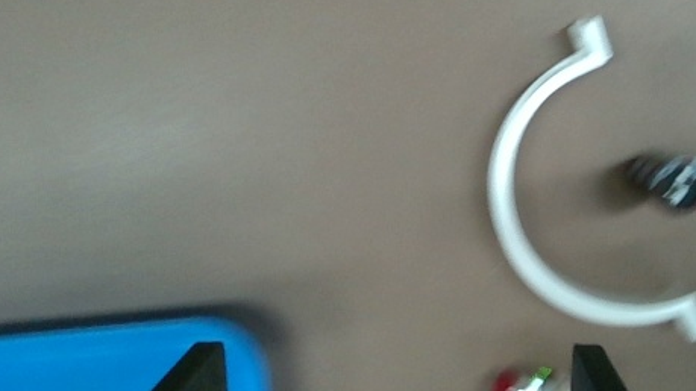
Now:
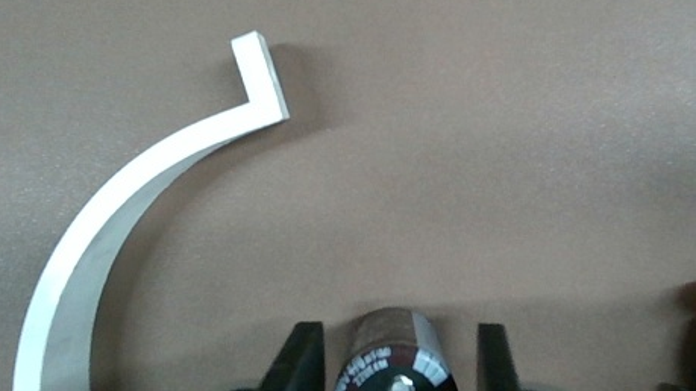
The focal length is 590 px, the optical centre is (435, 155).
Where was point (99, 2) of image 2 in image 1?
[495, 8]
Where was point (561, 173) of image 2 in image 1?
out of view
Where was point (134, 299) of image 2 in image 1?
[526, 155]
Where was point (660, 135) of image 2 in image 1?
out of view
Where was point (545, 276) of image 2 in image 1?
out of view
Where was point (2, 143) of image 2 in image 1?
[456, 84]
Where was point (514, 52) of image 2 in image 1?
out of view
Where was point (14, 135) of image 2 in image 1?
[461, 79]
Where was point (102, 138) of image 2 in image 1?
[504, 78]
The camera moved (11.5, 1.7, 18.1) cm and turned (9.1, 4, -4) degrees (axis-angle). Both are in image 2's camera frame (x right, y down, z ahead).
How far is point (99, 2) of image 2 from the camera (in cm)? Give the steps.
Match in image 1: (495, 8)
Lens distortion: small
With the camera's turn undone = (495, 8) rotated by (-9.1, -4, 4) degrees = (459, 108)
Shift in x = 459 - 99 = 360 px
Pixels from centre = 459 - 435 = 24 px
Depth = (focal length × move right - pixels from centre × move ahead) / shift = (590 × 11.5 - 24 × 18.1) / 360 = (6785 - 434.4) / 360 = 6350.6 / 360 = 17.6 cm
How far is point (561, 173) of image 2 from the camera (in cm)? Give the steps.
Match in image 1: out of view, so can't triangulate
Depth ≈ 18.2 cm
